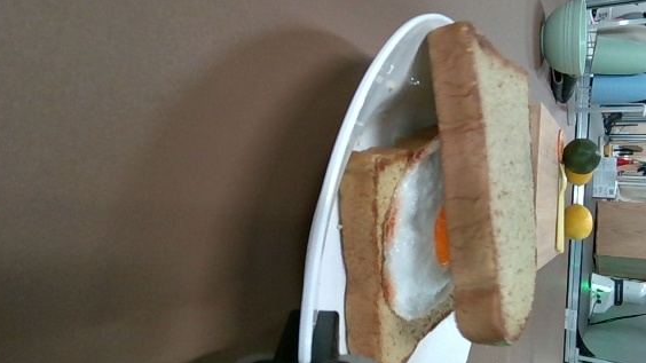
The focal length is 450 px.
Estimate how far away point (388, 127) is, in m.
0.200
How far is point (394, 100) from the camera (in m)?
0.196
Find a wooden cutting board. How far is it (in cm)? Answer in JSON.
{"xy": [545, 128], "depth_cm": 64.6}
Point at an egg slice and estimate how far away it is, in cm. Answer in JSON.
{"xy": [418, 284], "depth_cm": 18.2}
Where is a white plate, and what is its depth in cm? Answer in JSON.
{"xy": [393, 103], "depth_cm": 19.6}
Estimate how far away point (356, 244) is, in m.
0.165
